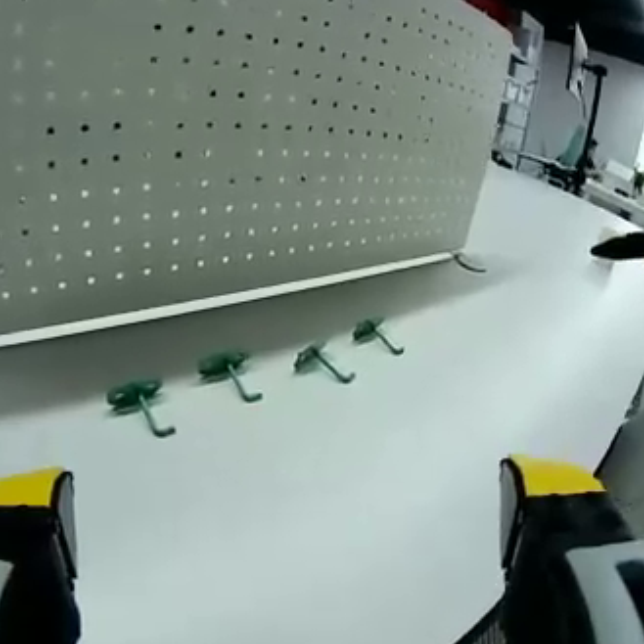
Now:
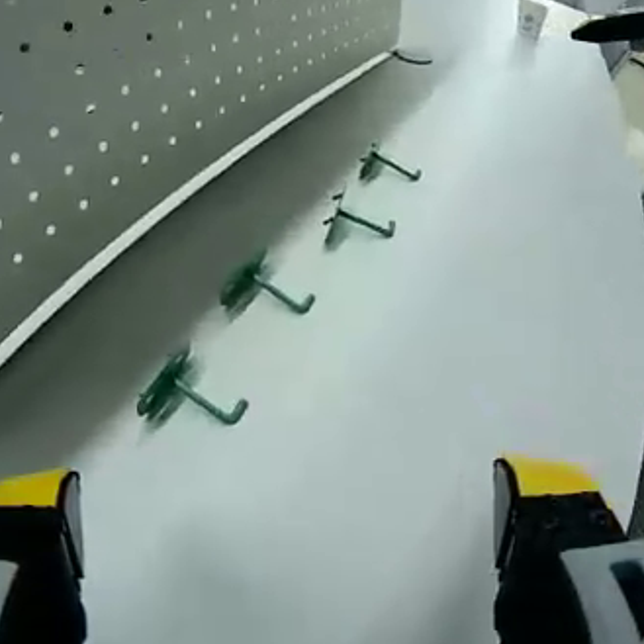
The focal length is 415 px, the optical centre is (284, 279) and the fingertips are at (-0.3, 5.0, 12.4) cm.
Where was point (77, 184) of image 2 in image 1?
[148, 256]
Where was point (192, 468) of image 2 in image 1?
[118, 447]
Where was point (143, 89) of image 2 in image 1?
[216, 215]
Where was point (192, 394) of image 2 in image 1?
[147, 410]
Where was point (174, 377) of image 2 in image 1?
[141, 394]
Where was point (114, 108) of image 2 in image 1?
[190, 220]
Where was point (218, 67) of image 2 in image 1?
[278, 220]
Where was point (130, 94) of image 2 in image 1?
[205, 215]
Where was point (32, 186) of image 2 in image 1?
[119, 243]
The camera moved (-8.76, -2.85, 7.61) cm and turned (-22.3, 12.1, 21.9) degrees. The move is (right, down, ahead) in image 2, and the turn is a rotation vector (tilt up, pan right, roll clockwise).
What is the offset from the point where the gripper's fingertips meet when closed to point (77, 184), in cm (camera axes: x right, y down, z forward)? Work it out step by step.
Match in image 1: (148, 256)
Lens distortion: too large to triangulate
Depth by eye ~ 21.6 cm
Right of the camera ~ -12.1 cm
Down from the camera ~ -5.5 cm
From the fingertips = (right, down, depth) - fingertips = (-12.1, -5.5, 21.6) - (-0.3, 5.0, 12.4) = (-11.8, -10.5, 9.2) cm
Between the fingers? no
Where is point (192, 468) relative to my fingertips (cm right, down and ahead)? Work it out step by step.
Match in image 1: (118, 447)
Lens distortion: too large to triangulate
Depth by eye ~ 17.6 cm
Right of the camera ~ -4.3 cm
Down from the camera ~ 8.8 cm
From the fingertips = (right, down, depth) - fingertips = (-4.3, 8.8, 17.6) - (-0.3, 5.0, 12.4) = (-4.0, 3.8, 5.2) cm
Between the fingers? no
